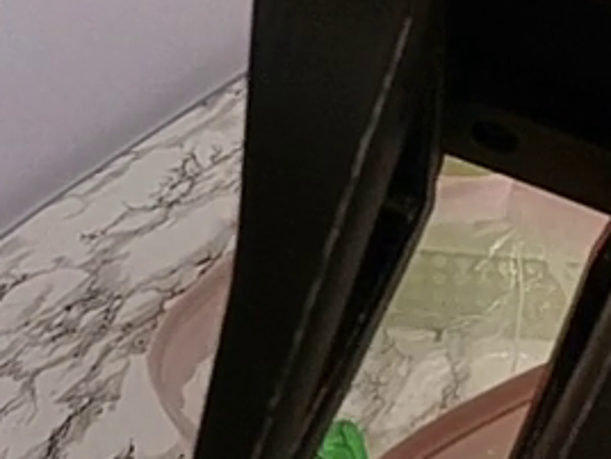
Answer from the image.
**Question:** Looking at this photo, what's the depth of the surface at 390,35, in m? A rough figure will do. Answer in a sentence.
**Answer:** The surface at 390,35 sits 0.07 metres from the camera.

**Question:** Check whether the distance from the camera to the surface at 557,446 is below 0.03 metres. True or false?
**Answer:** False

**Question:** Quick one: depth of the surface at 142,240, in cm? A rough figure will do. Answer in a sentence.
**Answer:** The surface at 142,240 is at a depth of 65 centimetres.

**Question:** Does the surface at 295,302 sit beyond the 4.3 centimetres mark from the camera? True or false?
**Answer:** True

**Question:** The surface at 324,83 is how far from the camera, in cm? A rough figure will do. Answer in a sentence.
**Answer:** The camera is separated from the surface at 324,83 by 7 centimetres.

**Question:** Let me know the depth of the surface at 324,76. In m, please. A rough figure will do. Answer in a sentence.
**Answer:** The camera is separated from the surface at 324,76 by 0.07 metres.

